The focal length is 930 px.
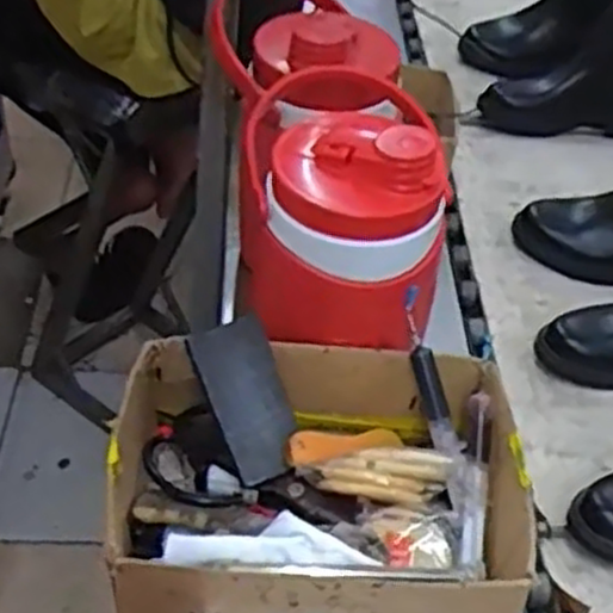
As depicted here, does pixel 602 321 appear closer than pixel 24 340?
Yes

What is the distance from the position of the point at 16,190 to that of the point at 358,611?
1647mm

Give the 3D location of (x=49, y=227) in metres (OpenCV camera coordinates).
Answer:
(-0.416, -0.128, 1.526)

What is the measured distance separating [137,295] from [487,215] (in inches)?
36.02

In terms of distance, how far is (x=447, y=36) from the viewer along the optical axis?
1.33 m

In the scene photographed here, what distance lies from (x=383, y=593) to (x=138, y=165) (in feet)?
3.01

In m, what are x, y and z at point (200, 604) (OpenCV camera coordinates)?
(-0.067, 0.188, 0.581)

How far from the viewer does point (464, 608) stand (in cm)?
58.0

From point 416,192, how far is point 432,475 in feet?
0.64

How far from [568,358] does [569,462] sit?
0.356 ft

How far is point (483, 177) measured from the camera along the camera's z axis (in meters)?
1.08

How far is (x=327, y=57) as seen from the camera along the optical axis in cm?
74.6

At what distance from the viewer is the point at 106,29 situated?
1.12 meters

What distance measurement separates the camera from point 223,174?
3.168 ft

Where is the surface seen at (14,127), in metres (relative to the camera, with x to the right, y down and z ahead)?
(-0.644, -0.395, 2.095)

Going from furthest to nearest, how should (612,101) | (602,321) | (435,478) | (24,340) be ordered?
(24,340), (612,101), (602,321), (435,478)

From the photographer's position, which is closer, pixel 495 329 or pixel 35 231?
pixel 495 329

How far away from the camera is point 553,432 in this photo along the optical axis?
83.0cm

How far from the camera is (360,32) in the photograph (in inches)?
31.22

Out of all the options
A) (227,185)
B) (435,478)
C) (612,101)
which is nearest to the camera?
(435,478)

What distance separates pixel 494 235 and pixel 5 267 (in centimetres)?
117.4

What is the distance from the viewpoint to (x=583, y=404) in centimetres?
85.4
